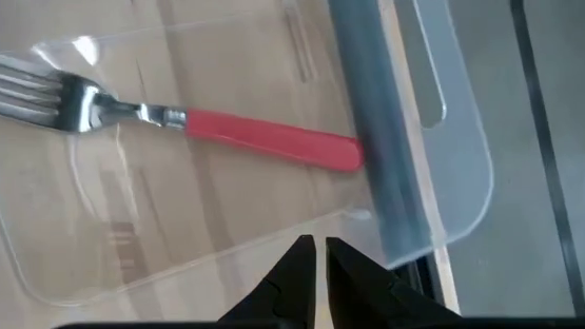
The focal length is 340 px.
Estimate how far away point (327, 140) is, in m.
0.190
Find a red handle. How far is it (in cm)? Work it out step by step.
Position in the image: (329, 151)
Endpoints: (187, 122), (361, 157)
Apparent size = sqrt((361 - 187)**2 + (157 - 122)**2) = 177 px
Physical size ~ 9.7 cm
Depth = focal length * physical size / apparent size = 340 * 9.7 / 177 = 18.6 cm
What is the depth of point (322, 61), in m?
0.198
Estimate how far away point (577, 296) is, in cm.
133.9
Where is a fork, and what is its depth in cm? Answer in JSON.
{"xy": [50, 98], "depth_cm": 15.8}
